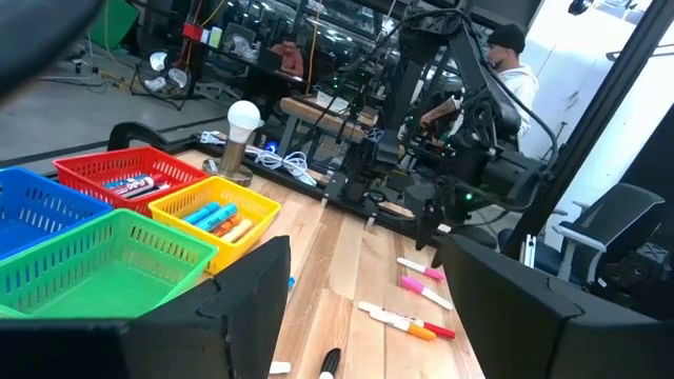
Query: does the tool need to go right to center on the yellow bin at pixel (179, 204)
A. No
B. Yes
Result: A. No
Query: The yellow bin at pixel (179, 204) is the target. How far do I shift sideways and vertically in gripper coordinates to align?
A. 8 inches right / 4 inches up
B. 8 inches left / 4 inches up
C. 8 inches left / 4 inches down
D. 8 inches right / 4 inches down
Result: C. 8 inches left / 4 inches down
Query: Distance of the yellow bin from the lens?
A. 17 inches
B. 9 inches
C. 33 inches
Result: A. 17 inches
